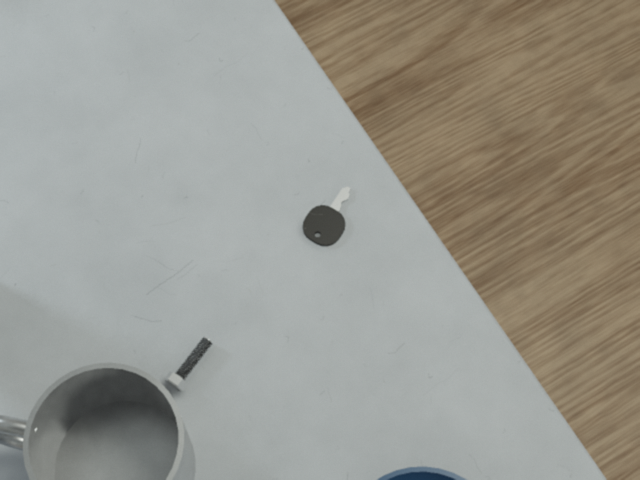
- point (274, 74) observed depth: 83.5 cm
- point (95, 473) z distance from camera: 73.0 cm
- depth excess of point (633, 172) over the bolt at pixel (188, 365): 77.4 cm
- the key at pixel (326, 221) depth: 79.2 cm
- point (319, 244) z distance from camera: 78.8 cm
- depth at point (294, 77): 83.4 cm
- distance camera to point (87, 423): 74.1 cm
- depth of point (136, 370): 67.5 cm
